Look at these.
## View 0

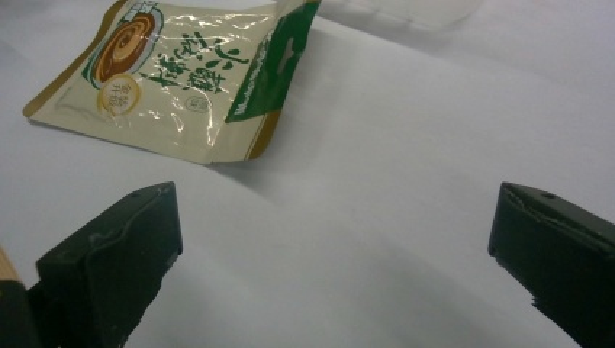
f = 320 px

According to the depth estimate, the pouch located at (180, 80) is 191 millimeters from the camera.
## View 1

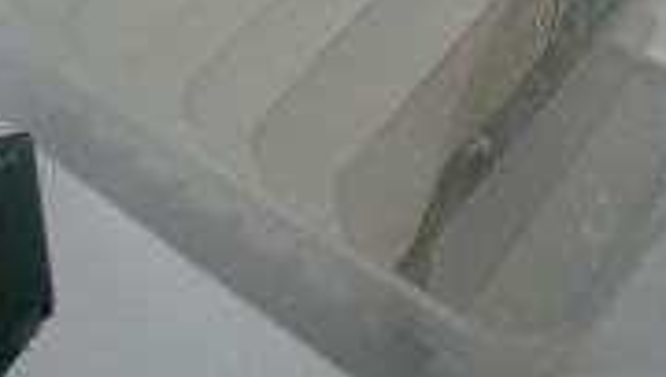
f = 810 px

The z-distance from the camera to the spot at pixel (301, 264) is 249 millimeters.
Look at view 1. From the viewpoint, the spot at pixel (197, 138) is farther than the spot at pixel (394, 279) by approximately 32 millimeters.
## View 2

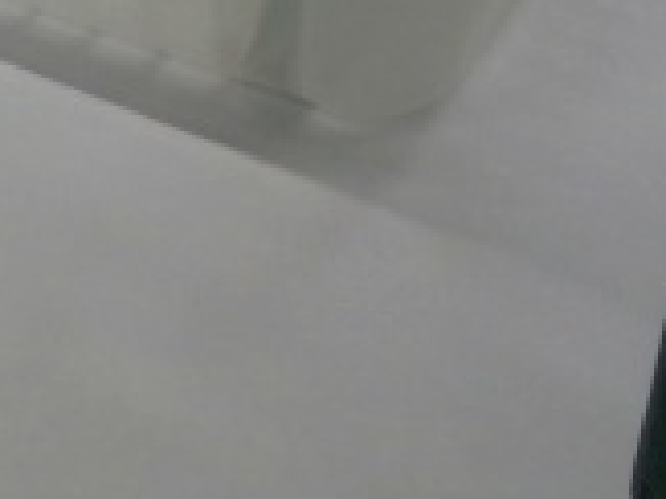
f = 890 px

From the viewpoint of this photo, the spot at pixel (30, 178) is 233 millimeters away.
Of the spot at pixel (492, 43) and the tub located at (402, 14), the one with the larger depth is the spot at pixel (492, 43).
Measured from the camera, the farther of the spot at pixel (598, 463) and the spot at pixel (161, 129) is the spot at pixel (161, 129).
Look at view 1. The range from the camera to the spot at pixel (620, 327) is 224 millimeters.
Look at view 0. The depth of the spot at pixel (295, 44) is 166 millimeters.
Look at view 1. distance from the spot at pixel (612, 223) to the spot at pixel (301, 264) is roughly 95 millimeters
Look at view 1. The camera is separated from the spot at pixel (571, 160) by 251 millimeters.
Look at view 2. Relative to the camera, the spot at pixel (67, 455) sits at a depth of 183 millimeters.
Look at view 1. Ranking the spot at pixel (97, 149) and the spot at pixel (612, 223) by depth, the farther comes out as the spot at pixel (97, 149).
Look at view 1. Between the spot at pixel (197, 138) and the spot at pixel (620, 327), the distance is 127 millimeters.
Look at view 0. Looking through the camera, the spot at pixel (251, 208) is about 154 millimeters away.
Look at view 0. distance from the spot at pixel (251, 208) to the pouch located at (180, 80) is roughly 96 millimeters
